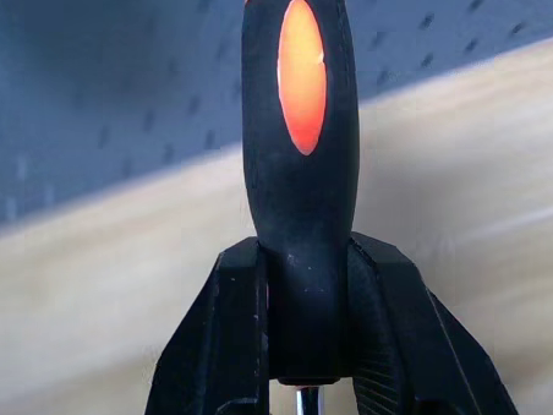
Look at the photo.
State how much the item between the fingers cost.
Can't tell from the photo
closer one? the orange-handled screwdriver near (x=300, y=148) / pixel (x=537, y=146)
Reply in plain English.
Closer: the orange-handled screwdriver near (x=300, y=148)
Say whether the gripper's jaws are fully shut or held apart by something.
Held apart, closed around an object
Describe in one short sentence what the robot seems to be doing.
The gripper seems to be holding a black and orange tool handle above a surface.
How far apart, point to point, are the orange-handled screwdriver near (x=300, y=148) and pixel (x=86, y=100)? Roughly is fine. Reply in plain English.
Around 17 centimeters.
